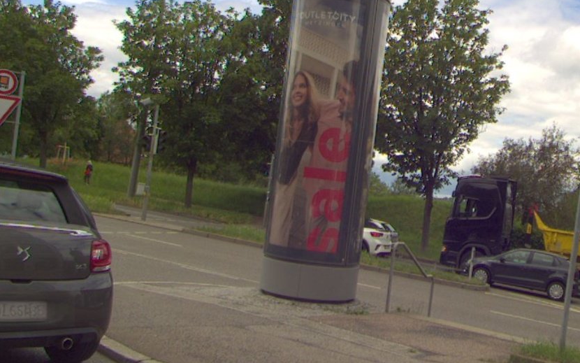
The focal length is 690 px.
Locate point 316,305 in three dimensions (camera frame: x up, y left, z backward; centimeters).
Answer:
(-166, -38, -964)

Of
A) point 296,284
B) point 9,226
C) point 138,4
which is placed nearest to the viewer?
point 9,226

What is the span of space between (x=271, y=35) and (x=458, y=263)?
55.5ft

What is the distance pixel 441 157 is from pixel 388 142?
9.21 feet

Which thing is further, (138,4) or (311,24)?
(138,4)

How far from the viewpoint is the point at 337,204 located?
385 inches

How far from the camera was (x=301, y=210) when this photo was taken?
385 inches

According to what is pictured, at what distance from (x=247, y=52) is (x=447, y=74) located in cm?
1304

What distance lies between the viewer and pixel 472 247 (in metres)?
25.5

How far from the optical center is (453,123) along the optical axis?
26.3 meters

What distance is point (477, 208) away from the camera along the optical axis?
25383mm

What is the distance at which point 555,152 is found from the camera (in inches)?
1375

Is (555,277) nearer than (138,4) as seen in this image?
Yes

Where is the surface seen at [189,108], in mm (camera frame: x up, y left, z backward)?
(3373, 4714, -34521)

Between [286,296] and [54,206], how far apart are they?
16.3ft

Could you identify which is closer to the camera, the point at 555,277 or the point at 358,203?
the point at 358,203

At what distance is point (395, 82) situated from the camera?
90.8ft

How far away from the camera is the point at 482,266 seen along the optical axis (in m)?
22.1

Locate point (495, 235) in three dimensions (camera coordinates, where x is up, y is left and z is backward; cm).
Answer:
(-190, -756, -2451)

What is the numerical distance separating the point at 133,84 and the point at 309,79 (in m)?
26.2

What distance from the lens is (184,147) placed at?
3530cm

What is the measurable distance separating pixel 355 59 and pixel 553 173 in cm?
2792

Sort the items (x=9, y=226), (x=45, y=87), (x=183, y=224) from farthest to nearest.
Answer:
(x=45, y=87), (x=183, y=224), (x=9, y=226)
